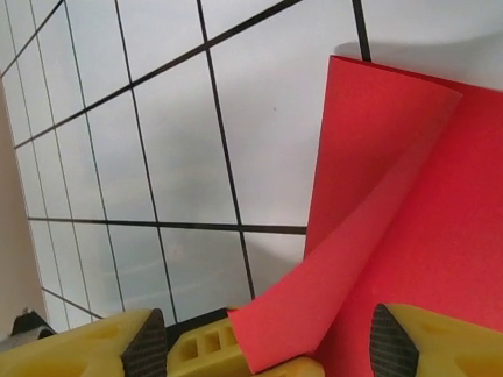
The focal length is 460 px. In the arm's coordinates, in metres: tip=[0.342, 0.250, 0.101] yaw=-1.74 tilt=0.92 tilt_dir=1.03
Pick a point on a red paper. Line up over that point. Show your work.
Red paper: at (440, 213)
Going straight down, the gripper lands at: (480, 233)
Gap right in the image ~ -0.014 m
Gap up in the image ~ 0.004 m
Image right, in the arm's axes = (cos(yaw), sin(yaw)) = (cos(-1.74), sin(-1.74)) = (-0.168, -0.986)
Image up, in the arm's axes = (-sin(yaw), cos(yaw)) = (0.986, -0.168)
Move = gap right * image right + gap up * image up = -0.014 * (-0.168, -0.986) + 0.004 * (0.986, -0.168) = (0.006, 0.013) m
New position = tip + move = (0.342, 0.250) + (0.006, 0.013) = (0.348, 0.263) m
Length of the move = sqrt(0.006**2 + 0.013**2) = 0.014 m
Lined up before moving (within 0.02 m)? 0.014 < 0.02, so yes
